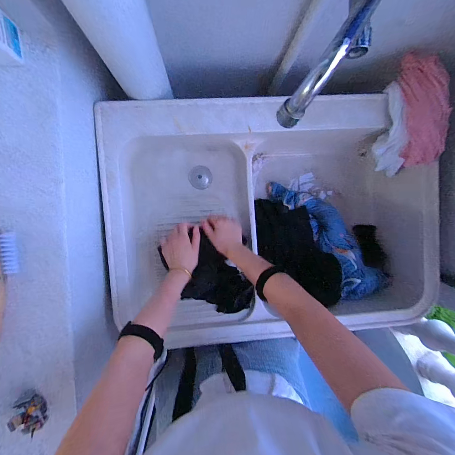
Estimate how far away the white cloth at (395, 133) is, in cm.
62.5
